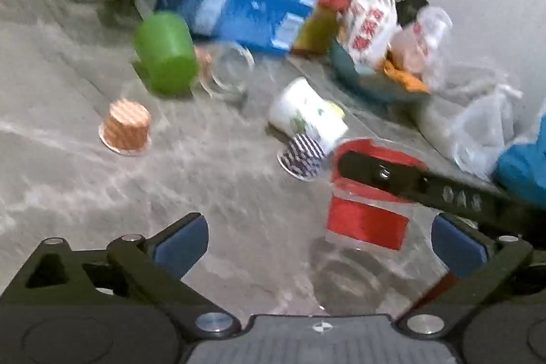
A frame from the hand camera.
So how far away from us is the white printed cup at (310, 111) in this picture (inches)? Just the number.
16.1
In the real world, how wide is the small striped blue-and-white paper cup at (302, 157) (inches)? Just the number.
1.8
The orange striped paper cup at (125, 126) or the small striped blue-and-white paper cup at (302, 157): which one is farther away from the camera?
small striped blue-and-white paper cup
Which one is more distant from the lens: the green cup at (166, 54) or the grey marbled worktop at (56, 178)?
green cup
